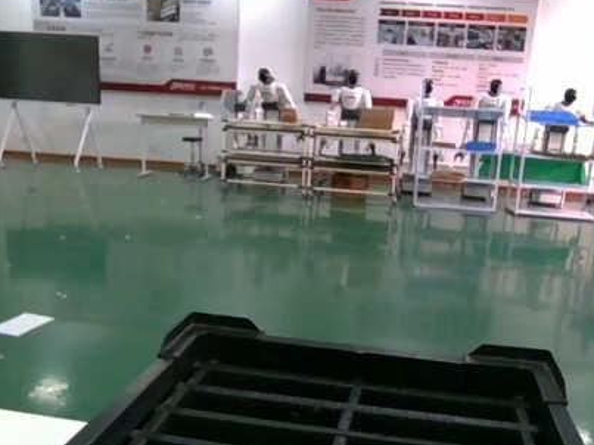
Give me the depth of the spot at (557, 90). A rough figure will do.

625 cm

I need to know which of the spot at (274, 270) and the spot at (487, 186) is farther from the camera.

the spot at (487, 186)

Give me the depth of the spot at (140, 333). A rough figure will do.

272 cm

Calculate the distance from the spot at (106, 349) to the spot at (488, 189). A rough figure will do.

457 cm

